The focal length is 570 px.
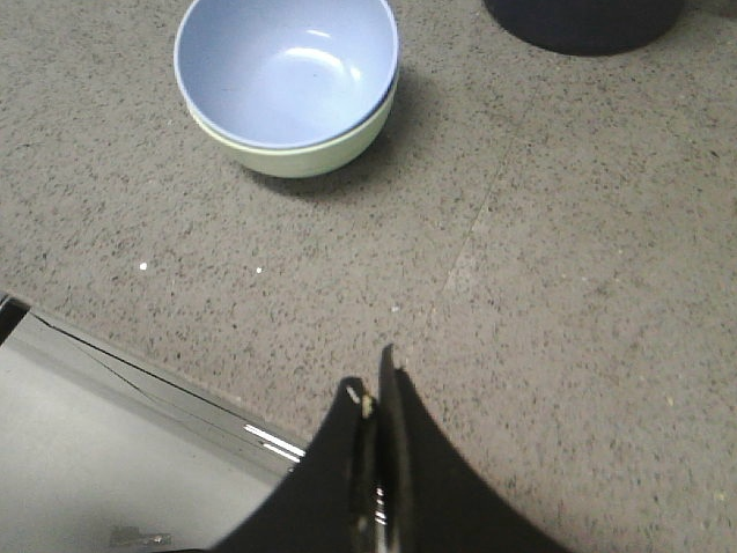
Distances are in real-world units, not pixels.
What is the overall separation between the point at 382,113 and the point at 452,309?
0.123 meters

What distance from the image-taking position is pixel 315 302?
0.338 m

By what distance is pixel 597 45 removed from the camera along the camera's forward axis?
403 millimetres

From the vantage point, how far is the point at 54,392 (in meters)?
1.206

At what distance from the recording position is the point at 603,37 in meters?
0.396

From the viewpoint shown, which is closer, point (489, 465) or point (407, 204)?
point (489, 465)

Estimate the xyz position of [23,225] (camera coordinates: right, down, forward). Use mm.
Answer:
(-227, -34, 377)

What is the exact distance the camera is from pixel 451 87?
0.413 metres

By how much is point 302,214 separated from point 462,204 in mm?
103

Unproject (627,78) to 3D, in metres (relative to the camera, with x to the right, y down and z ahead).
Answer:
(0.184, -0.141, 0.406)

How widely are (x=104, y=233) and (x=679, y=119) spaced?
1.276 ft

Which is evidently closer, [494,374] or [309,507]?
[309,507]

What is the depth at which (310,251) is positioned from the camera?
35.4 cm

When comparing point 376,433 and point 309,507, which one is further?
point 376,433

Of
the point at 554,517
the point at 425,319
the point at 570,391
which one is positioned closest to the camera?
the point at 554,517

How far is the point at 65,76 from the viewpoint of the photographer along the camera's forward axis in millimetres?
441

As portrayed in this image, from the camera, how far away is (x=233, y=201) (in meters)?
0.376

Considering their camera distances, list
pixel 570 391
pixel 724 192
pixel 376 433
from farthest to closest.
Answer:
pixel 724 192 > pixel 570 391 > pixel 376 433

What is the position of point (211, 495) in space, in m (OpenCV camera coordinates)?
(-0.298, 0.415, 1.096)

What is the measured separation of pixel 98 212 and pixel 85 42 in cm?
17.4

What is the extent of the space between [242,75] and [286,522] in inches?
14.08

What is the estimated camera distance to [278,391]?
314mm
